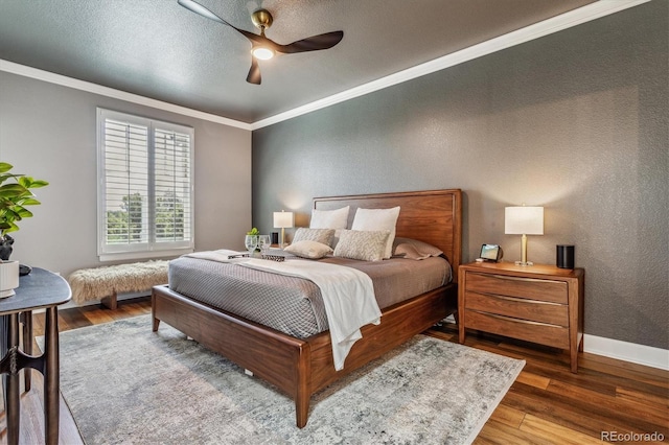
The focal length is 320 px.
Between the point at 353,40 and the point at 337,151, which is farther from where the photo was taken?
the point at 337,151

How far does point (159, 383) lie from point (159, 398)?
20 centimetres

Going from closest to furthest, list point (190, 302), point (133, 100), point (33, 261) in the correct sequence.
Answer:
point (190, 302)
point (33, 261)
point (133, 100)

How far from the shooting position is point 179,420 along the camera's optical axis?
5.62ft

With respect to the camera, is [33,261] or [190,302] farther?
[33,261]

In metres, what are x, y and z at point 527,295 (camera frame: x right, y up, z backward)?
(1.49, -0.56, -2.45)

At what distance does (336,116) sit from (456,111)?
5.74 feet

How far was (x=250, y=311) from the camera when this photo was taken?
2.06 m

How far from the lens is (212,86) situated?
4.09 meters

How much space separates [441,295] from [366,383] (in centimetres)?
130

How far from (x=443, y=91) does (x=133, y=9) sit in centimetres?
297

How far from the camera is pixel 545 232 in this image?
2818 mm

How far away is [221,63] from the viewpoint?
350 cm

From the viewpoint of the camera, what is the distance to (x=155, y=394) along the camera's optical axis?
1.97 metres

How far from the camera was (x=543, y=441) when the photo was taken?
1.56 metres

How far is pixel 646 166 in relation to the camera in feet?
7.79

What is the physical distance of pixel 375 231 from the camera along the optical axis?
310 centimetres

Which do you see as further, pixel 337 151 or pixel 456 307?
pixel 337 151

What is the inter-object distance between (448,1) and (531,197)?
1.80 m

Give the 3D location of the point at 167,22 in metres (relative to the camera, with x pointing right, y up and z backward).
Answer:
(-1.45, 1.74, -2.75)

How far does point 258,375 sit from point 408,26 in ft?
9.97

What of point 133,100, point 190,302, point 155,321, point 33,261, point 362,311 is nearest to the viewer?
point 362,311

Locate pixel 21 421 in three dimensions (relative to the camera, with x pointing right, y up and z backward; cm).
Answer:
(-167, -106, -169)
